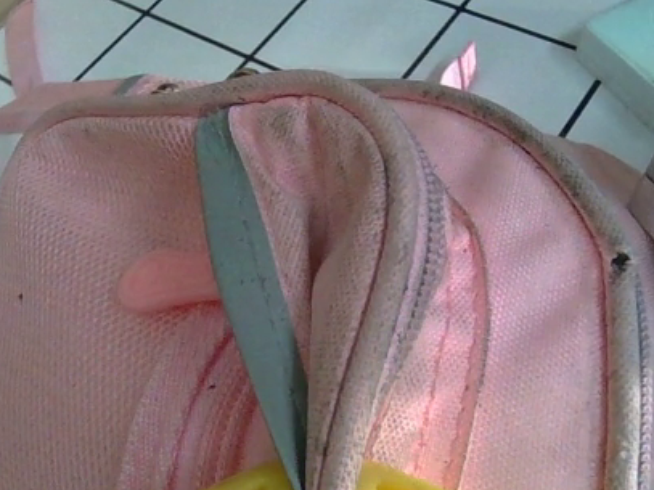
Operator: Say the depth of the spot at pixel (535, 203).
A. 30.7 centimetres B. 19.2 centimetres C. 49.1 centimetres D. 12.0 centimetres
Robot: D. 12.0 centimetres
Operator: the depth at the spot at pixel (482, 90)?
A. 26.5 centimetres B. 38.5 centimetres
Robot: B. 38.5 centimetres
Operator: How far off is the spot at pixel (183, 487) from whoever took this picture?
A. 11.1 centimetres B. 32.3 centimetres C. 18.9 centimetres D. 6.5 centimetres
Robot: A. 11.1 centimetres
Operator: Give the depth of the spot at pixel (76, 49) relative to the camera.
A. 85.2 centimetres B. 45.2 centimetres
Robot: B. 45.2 centimetres
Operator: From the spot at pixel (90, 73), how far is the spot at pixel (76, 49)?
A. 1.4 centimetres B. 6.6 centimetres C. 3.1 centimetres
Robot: C. 3.1 centimetres
